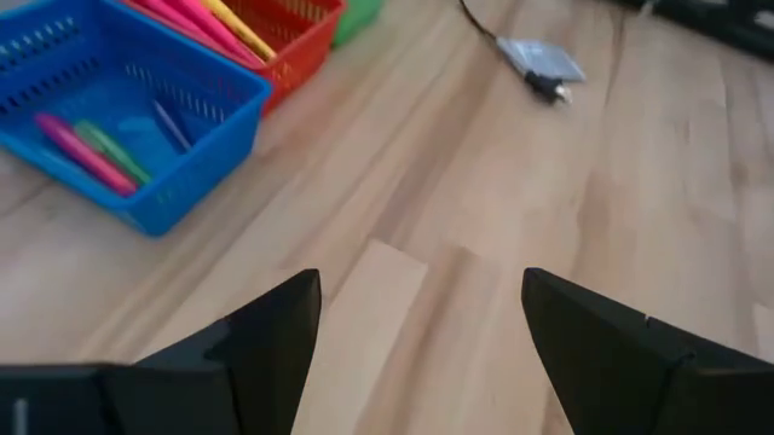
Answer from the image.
If the gripper were to line up with the yellow marker at (235, 22), would it shift left or right? left
If the gripper were to line up with the pink marker at (55, 127), would it shift left or right? left
If the gripper were to line up with the blue bin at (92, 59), would it shift left or right? left
find the forward offset of the pink marker at (55, 127) from the fingertips along the approach axis about 15.0 centimeters
